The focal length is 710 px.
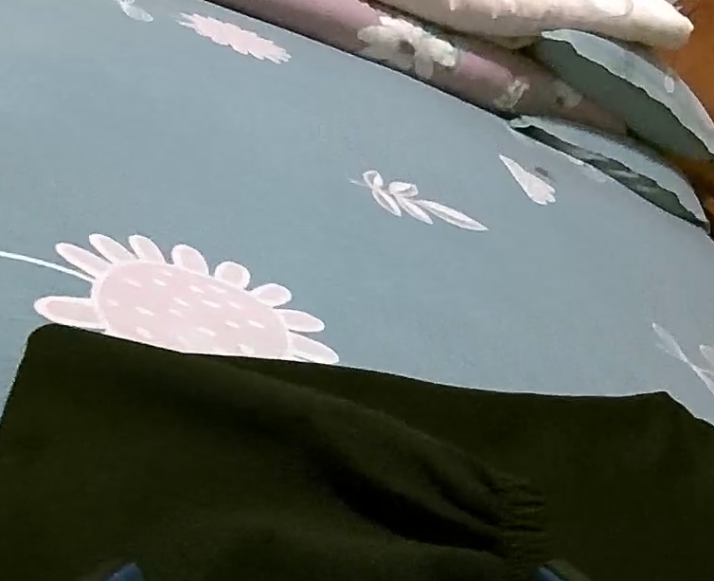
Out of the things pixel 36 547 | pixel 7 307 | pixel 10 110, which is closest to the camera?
pixel 36 547

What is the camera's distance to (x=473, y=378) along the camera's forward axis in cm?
40.2

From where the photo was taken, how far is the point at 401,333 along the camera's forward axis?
408 millimetres

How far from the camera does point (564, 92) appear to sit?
3.900 feet

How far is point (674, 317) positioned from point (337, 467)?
0.566 m

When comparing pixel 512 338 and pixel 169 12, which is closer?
pixel 512 338

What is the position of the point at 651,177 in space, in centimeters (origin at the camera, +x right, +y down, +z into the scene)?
(53.6, -21.9, 118.9)

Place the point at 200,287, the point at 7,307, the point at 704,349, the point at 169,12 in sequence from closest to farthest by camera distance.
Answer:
the point at 7,307 → the point at 200,287 → the point at 704,349 → the point at 169,12

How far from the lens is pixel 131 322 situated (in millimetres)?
310

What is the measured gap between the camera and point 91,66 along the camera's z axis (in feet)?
1.873

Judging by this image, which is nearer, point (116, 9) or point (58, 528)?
point (58, 528)

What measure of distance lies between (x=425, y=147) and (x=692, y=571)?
560 millimetres

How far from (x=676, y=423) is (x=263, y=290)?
0.285 meters

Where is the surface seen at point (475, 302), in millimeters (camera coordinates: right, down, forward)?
(84, 8, 489)

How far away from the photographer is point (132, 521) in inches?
8.30

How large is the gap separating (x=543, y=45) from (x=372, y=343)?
0.936 m

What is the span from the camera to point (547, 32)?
3.637 ft

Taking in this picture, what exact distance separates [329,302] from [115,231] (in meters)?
0.128

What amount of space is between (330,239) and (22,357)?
0.814ft

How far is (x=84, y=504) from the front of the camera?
0.681 feet

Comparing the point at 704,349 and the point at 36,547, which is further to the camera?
the point at 704,349

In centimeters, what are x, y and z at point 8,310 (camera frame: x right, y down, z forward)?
(-15.2, 0.5, 27.9)

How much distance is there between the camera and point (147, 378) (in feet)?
0.825
